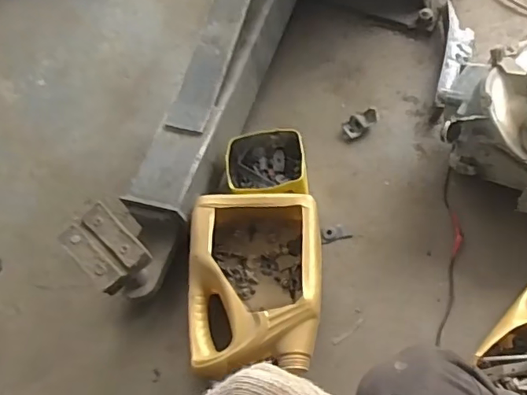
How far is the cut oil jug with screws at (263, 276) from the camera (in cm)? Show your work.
Edges: (220, 194), (220, 379)
Physical size ≈ 29.9 cm
Apparent size = 379 − 194 = 185 px
Focal length ≈ 510 px
Depth = focal length × physical size / apparent size = 510 × 29.9 / 185 = 82.4 cm
